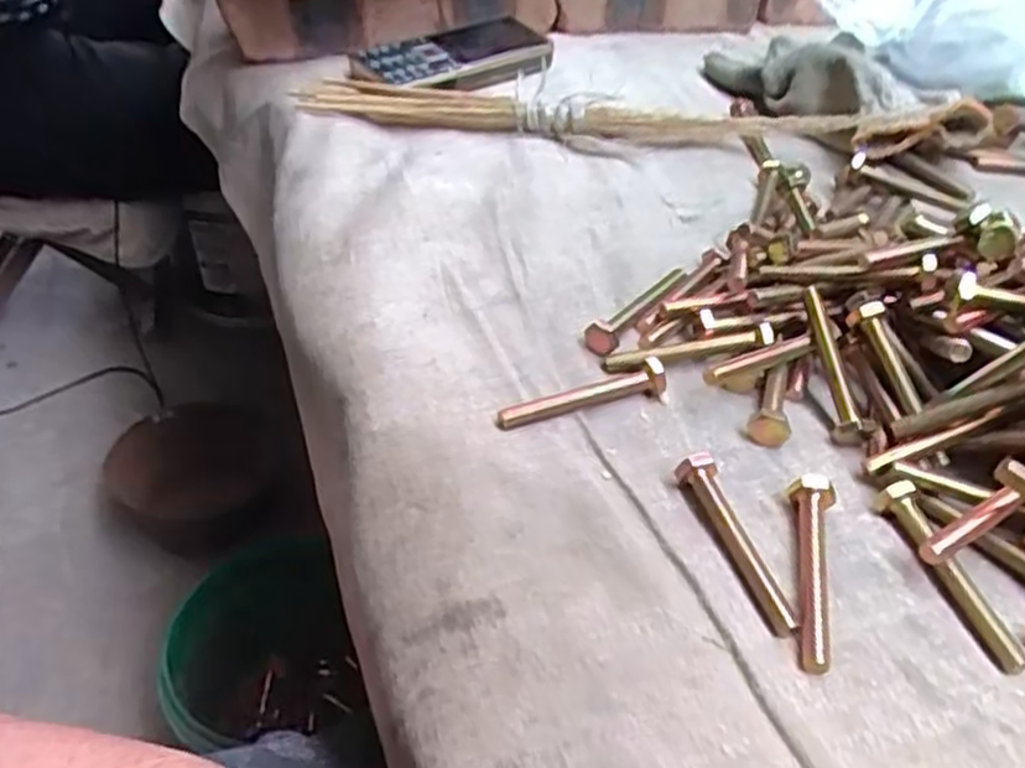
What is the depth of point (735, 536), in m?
0.265
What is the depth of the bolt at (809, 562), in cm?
26.0
